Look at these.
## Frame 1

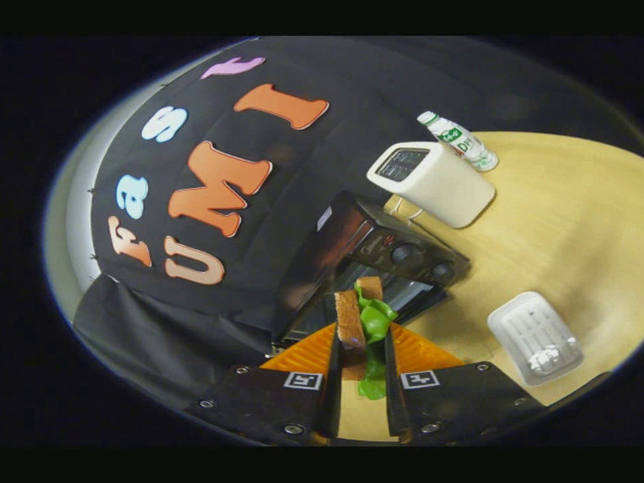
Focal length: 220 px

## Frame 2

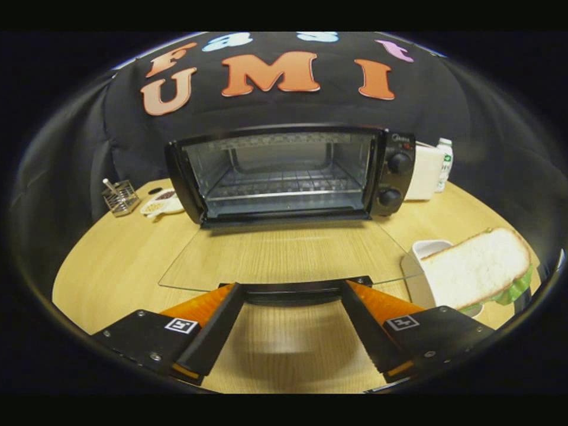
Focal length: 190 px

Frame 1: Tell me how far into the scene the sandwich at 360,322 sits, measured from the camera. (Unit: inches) 5.0in
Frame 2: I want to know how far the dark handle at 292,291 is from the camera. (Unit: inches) 6.9in
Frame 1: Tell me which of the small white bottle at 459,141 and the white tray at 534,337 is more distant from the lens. the small white bottle
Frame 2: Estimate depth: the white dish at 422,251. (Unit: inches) 8.0in
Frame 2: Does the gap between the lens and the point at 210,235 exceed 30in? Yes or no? no
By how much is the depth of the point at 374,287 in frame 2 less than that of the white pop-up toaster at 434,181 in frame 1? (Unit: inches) 2.9in
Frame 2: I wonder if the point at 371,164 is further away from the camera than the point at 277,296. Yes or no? yes
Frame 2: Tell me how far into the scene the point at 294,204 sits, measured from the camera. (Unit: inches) 13.3in
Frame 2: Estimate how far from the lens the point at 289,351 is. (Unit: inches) 5.5in
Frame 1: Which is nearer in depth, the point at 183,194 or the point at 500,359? the point at 500,359
